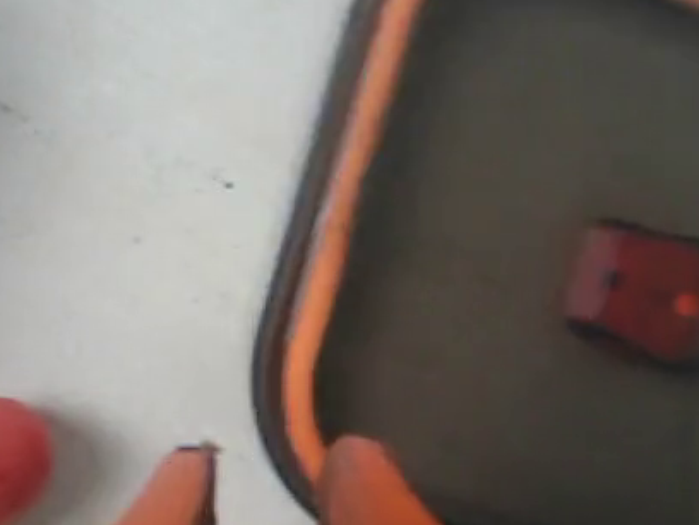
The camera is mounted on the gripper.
depth of point (x=531, y=326)
(Unit: cm)
Looks like 21.1 cm.

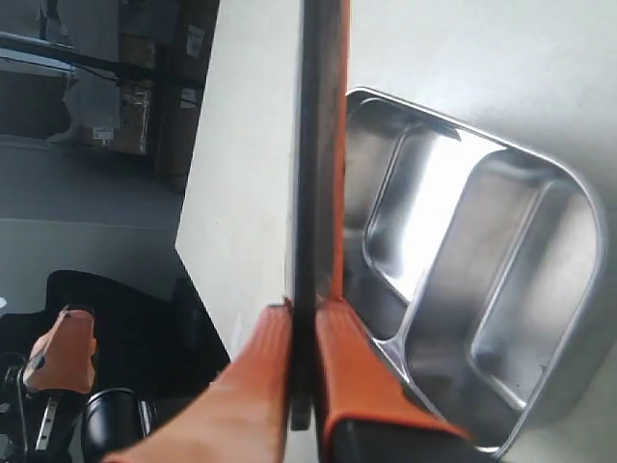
depth of point (x=388, y=405)
(Unit: cm)
Looks like 7.4 cm.

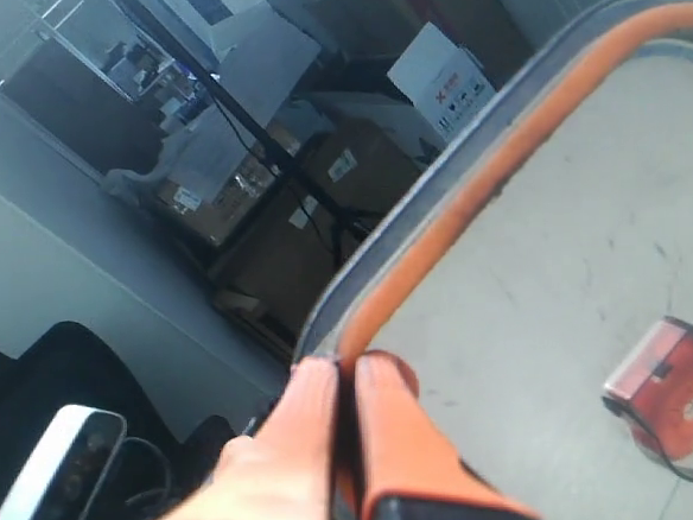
depth of point (x=545, y=6)
(Unit: cm)
Looks like 155.7 cm.

